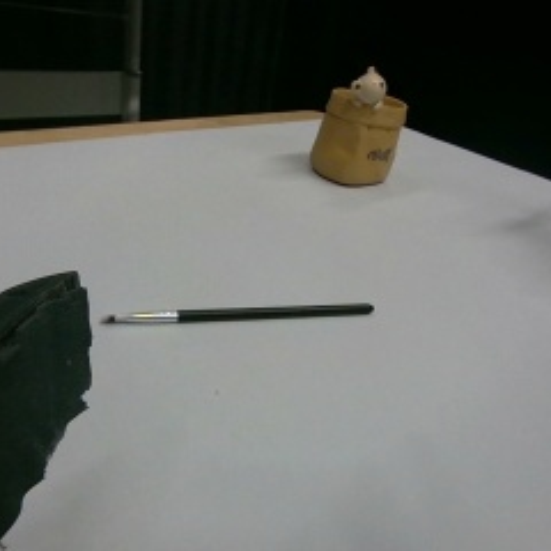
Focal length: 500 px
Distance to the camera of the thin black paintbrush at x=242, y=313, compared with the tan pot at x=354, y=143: closer.
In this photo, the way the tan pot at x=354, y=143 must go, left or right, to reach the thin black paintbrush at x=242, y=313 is left.
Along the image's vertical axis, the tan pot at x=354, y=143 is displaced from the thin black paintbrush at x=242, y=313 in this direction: up.
